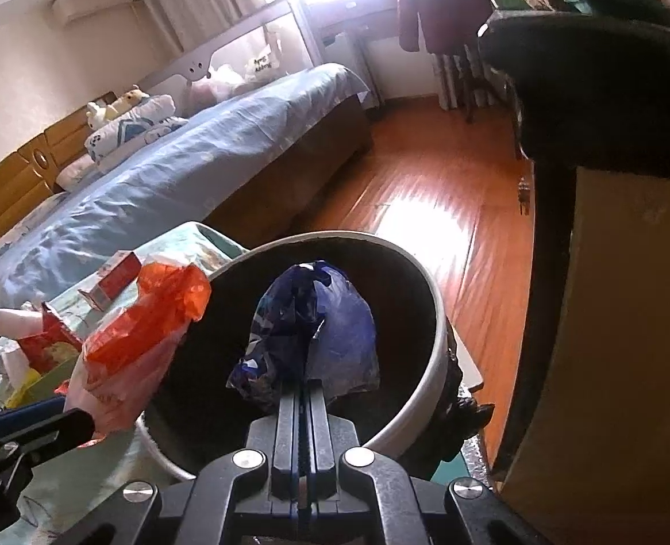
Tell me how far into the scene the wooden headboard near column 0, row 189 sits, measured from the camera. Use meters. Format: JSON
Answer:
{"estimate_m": 1.64}
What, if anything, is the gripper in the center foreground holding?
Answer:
It is holding a crumpled, shiny blue plastic bag or wrapper.
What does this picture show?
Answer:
In a bedroom with a wooden floor and a bed with a light blue cover, a black gripper holds a crumpled blue plastic wrapper over an open bin, with a red-and-white plastic bag and other litter to the left.
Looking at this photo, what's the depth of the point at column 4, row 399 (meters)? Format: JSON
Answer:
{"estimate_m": 0.30}
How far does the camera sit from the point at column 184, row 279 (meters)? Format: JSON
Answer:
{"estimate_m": 0.17}
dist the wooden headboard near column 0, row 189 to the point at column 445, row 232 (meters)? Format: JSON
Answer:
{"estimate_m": 2.83}
